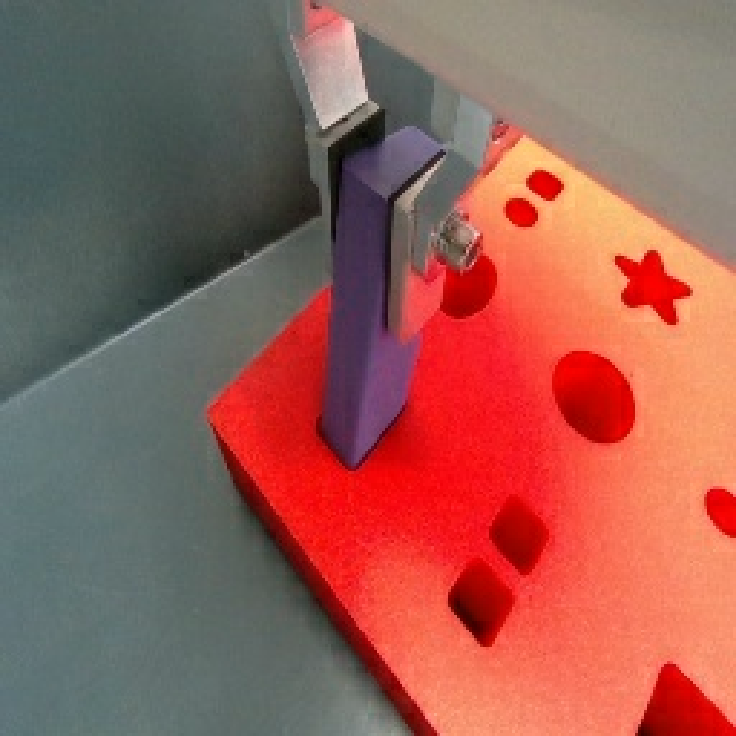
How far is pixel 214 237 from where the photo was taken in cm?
26.8

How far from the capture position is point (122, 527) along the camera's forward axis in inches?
8.33

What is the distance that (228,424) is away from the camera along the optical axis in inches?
7.18

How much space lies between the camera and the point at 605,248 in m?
0.229

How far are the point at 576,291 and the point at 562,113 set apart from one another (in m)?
0.170

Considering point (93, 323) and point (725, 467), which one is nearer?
point (725, 467)

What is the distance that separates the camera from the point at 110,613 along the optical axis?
196 millimetres

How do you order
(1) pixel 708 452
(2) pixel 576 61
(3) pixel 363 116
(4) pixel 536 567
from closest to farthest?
1. (2) pixel 576 61
2. (3) pixel 363 116
3. (4) pixel 536 567
4. (1) pixel 708 452

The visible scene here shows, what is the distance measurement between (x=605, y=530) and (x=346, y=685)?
113mm

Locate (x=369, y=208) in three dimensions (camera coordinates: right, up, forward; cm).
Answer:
(0.3, 3.4, 12.9)

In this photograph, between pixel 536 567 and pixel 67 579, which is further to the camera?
pixel 67 579

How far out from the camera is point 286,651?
192 mm

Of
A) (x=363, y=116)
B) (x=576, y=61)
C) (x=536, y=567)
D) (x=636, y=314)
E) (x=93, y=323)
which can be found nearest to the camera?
(x=576, y=61)

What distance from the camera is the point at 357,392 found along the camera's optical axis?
0.166 metres

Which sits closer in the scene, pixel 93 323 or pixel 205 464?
pixel 205 464

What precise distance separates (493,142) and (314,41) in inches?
2.07

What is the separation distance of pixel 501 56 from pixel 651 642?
155 mm

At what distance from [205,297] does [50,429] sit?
0.097 m

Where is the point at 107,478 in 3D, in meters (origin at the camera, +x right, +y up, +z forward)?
(-0.125, -0.041, 0.221)

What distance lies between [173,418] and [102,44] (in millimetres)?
136

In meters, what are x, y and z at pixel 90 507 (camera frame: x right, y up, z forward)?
(-0.130, -0.051, 0.215)

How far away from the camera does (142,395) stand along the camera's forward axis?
0.242 metres

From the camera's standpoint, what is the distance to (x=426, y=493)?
0.171m
